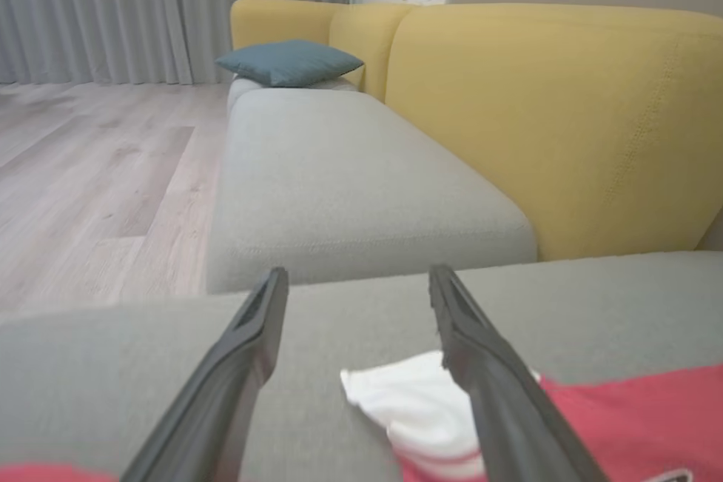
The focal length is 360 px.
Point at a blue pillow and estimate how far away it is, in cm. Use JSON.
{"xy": [288, 61], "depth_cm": 145.0}
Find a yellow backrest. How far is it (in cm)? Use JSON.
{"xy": [578, 112], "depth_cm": 58.7}
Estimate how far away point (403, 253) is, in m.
0.56
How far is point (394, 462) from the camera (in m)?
0.23
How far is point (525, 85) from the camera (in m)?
0.70
